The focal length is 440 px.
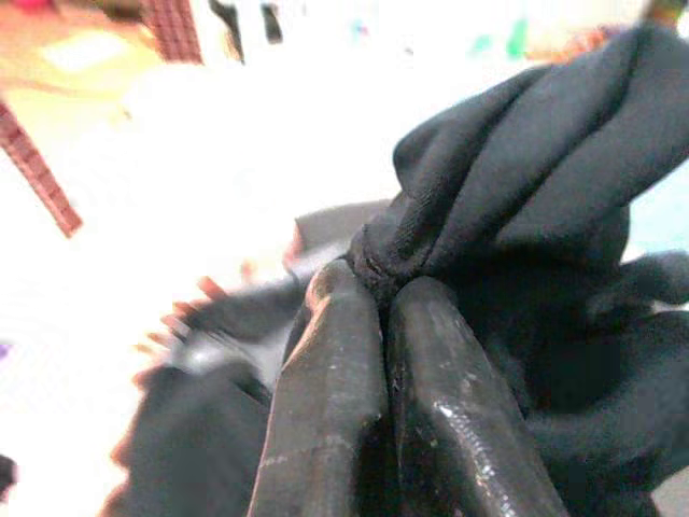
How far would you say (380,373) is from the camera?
61mm

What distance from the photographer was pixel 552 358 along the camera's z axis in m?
0.100

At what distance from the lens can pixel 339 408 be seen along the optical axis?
53 mm

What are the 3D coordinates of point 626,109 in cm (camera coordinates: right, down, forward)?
(4.5, -2.5, 7.1)

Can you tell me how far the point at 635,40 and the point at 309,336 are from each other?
72mm

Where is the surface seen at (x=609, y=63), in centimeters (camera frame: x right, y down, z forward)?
(4.2, -3.2, 7.0)

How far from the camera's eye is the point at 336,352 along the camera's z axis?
0.061m

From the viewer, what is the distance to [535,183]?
0.076 metres

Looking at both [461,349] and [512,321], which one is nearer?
[461,349]

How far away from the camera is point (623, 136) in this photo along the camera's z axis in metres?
0.069

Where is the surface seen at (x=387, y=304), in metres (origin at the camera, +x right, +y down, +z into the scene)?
(0.007, 0.009, 0.085)

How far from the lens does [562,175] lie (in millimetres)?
75

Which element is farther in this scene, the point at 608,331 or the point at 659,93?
the point at 608,331

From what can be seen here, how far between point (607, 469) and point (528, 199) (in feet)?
0.192

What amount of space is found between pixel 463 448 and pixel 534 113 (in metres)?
0.059

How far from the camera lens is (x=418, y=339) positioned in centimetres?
6.3

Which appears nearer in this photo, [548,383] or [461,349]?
[461,349]

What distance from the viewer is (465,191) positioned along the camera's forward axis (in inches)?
3.20

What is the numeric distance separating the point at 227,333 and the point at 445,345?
0.441 ft

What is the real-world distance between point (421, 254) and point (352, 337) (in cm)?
2.7
